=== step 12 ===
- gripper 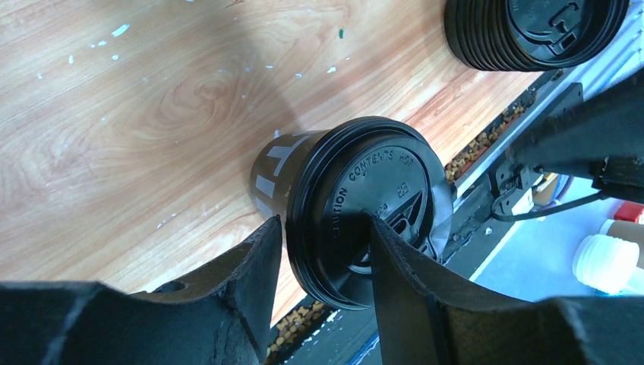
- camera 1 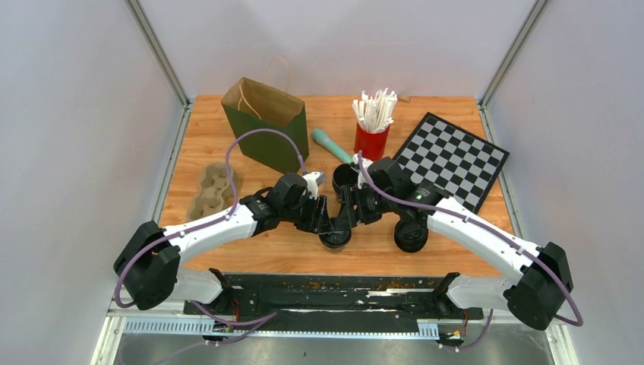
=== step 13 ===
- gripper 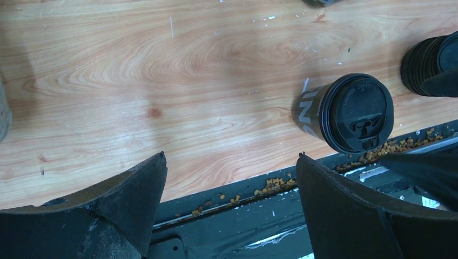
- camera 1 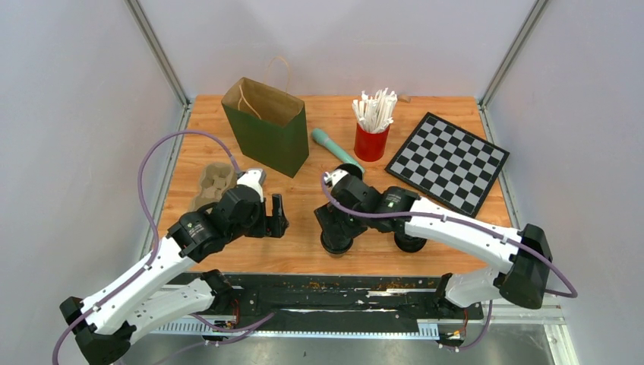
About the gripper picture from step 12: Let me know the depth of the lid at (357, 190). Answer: The camera is 13.4cm from the lid at (357, 190).
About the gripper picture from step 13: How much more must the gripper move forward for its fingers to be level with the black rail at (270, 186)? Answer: Looks like 8.3cm.
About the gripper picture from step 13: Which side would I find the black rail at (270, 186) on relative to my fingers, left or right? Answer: Right for the black rail at (270, 186).
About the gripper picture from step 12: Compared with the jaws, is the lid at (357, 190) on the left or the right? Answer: Right.
